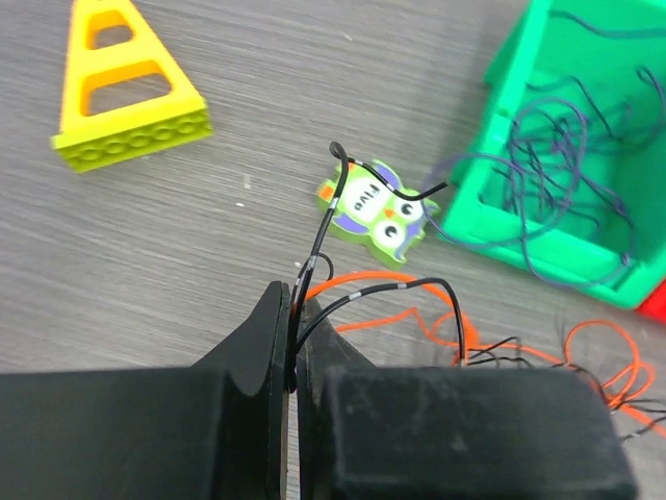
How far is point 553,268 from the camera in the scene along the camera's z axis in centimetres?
26.6

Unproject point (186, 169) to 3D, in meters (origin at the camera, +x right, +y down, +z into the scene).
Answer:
(-0.099, -0.055, 0.299)

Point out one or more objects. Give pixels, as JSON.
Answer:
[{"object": "black strand", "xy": [318, 235]}]

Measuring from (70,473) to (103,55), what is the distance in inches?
13.52

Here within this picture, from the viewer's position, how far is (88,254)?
0.896ft

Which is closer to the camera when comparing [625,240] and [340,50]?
[625,240]

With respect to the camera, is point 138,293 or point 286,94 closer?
point 138,293

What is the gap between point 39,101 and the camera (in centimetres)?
30.3

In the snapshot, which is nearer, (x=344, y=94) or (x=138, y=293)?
(x=138, y=293)

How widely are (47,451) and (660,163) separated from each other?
1.111 feet

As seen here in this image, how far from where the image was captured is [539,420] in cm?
3.3

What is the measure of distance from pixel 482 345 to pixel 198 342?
0.568 feet

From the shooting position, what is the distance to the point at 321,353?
0.09m

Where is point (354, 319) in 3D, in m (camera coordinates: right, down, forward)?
(0.013, 0.043, 0.279)

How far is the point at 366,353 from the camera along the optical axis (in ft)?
0.90

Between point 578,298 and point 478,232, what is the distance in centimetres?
9.1

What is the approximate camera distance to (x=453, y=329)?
284 mm

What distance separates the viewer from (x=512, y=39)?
30.3 centimetres
